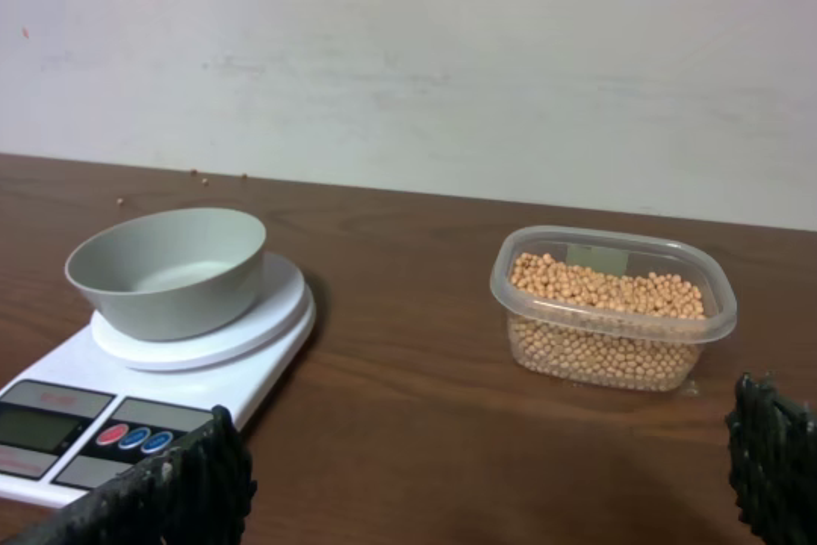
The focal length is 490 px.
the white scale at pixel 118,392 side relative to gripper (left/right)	left
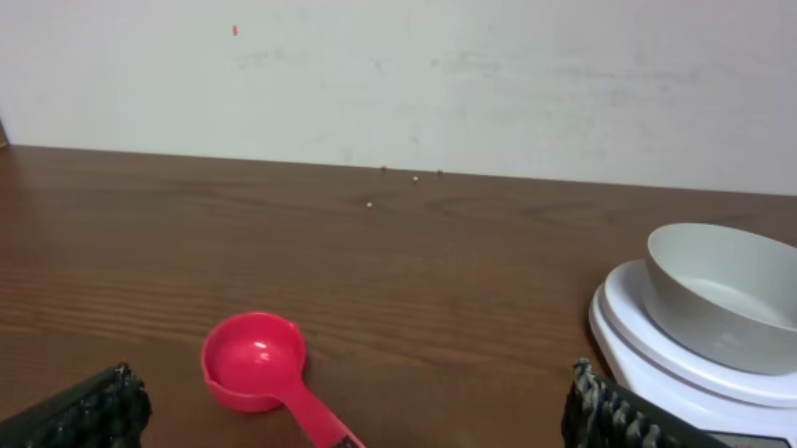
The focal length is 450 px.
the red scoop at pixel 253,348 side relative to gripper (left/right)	left
